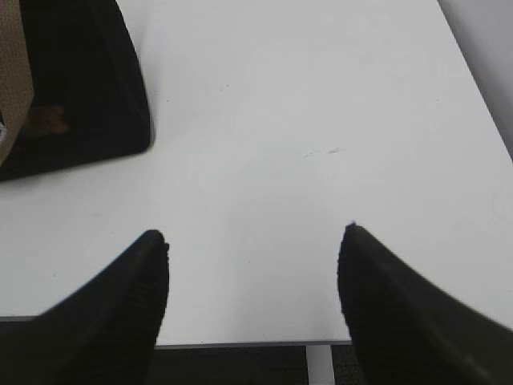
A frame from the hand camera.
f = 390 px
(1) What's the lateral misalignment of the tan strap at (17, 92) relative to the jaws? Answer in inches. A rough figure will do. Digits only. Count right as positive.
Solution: -7
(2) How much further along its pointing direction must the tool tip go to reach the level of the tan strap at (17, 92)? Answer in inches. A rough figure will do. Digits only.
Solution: 8
